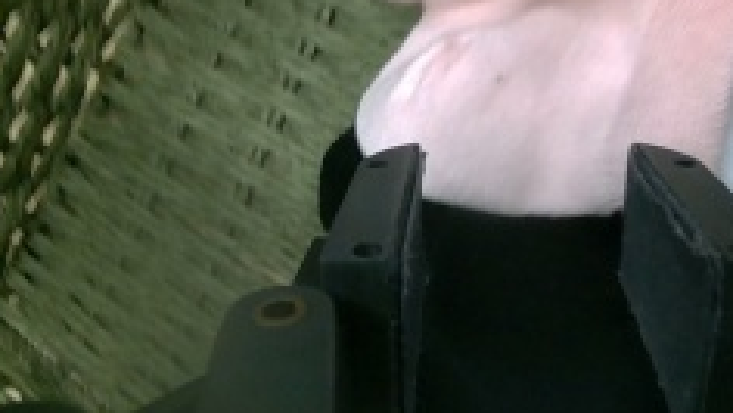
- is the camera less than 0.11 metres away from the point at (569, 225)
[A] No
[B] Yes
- A
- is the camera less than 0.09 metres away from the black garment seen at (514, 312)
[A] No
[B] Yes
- A
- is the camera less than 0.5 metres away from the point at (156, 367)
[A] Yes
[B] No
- A
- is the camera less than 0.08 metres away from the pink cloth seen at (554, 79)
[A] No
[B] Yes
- A
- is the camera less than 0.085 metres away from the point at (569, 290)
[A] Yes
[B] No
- B
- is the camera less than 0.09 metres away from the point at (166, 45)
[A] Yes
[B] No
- B
